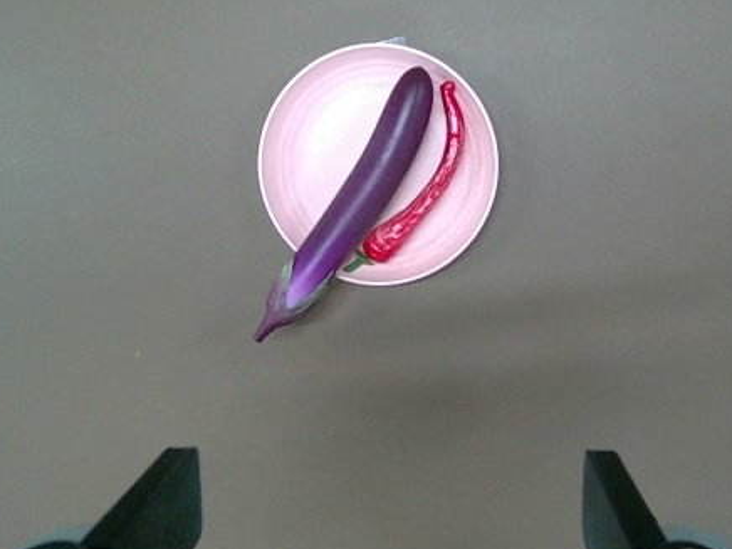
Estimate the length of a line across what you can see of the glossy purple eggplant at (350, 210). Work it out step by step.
True size ≈ 23.4 cm
Edge pixels: (279, 327), (430, 81)
Size in the image = sqrt((430 - 279)^2 + (327 - 81)^2) = 289 px
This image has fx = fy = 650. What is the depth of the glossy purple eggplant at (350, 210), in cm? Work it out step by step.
Distance from the camera = focal length * true size / size in the image = 650 * 23.4 / 289 = 52.6 cm
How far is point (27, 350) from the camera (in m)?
0.58
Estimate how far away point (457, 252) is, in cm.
53.8
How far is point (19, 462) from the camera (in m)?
0.59
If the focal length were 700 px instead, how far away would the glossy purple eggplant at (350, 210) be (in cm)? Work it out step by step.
Distance from the camera = focal length * true size / size in the image = 700 * 23.4 / 289 = 56.7 cm
